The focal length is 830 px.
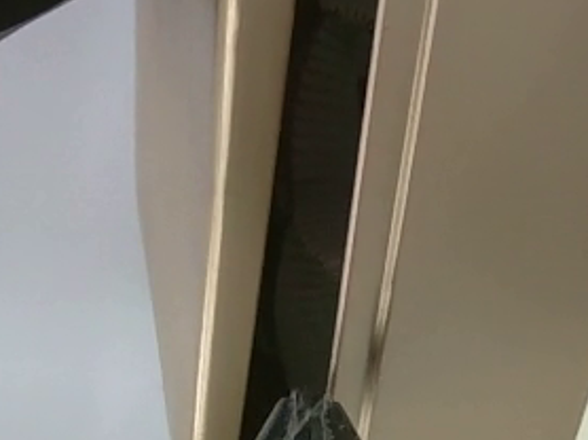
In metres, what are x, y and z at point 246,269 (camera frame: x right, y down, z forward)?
(-0.010, 0.011, 0.179)

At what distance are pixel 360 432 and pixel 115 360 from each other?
45.5 cm

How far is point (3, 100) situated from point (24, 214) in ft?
0.248

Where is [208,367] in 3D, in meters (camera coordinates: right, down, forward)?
(-0.020, 0.034, 0.189)

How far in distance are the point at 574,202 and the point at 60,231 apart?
0.406 metres

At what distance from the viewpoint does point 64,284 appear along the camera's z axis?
1.743ft

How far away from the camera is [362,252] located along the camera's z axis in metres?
0.142

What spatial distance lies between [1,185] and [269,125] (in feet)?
1.142

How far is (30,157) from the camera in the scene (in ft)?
1.542

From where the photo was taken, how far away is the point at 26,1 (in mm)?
264

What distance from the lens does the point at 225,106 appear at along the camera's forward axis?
0.543ft

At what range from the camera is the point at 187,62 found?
0.667 feet

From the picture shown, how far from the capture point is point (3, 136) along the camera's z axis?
18.05 inches

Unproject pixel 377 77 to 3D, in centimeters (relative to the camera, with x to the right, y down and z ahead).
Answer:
(1.3, -2.2, 13.0)

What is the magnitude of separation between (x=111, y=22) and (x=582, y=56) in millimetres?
339

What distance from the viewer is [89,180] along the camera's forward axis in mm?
491

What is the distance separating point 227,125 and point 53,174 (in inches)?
13.30

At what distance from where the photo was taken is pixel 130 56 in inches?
17.74
